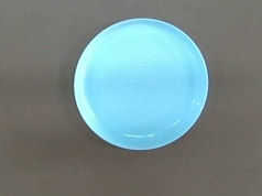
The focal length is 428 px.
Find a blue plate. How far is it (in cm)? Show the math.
Pixel: (142, 84)
Endpoints: (74, 84), (208, 84)
Size in the image = 208 − 74 = 134 px
Physical size ≈ 18.5 cm
Distance = focal length × physical size / size in the image = 428 × 18.5 / 134 = 59.1 cm
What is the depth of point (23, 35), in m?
0.59
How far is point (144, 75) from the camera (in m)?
0.59
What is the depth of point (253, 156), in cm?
62.9
